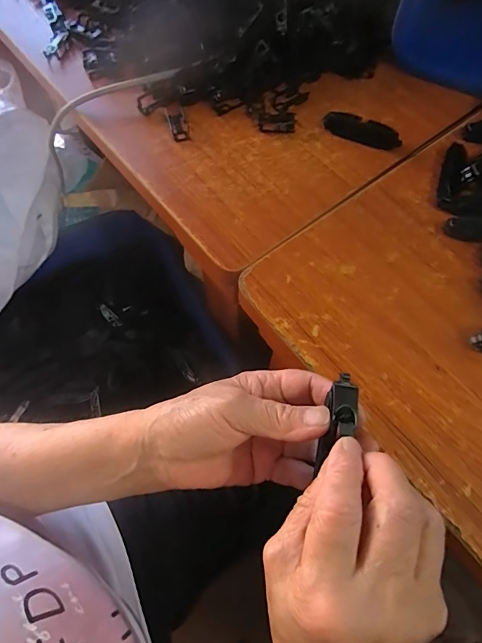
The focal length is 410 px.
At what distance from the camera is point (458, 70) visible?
1.487ft

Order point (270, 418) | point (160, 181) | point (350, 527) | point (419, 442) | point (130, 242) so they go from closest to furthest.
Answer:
point (350, 527) → point (270, 418) → point (419, 442) → point (160, 181) → point (130, 242)

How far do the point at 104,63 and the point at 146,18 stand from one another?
0.068m

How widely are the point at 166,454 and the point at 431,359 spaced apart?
22.1 cm

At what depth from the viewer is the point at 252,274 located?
0.360 meters

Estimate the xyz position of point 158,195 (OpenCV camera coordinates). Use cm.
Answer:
(-8.1, -12.4, 39.8)

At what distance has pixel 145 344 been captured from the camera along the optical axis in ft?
2.688

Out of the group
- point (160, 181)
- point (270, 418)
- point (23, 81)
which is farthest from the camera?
point (23, 81)

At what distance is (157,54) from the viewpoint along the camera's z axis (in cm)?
45.5

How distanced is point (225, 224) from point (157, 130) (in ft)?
0.482

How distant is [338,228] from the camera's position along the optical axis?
1.262 feet

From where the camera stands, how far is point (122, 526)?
53.5cm

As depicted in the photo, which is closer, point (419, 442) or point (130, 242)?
point (419, 442)

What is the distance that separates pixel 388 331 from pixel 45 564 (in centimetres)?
29.6

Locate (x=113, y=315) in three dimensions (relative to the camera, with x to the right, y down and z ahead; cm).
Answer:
(-25.2, -1.3, 80.2)

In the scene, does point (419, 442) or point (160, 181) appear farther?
point (160, 181)

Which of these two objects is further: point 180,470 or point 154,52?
point 154,52

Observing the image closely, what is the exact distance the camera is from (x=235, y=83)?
456 mm

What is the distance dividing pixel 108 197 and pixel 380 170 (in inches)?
17.60

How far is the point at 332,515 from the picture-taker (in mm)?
189

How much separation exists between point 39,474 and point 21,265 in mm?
460

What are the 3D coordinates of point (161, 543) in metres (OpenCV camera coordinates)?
(-0.103, 0.287, 0.525)

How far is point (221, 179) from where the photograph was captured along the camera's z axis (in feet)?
1.341
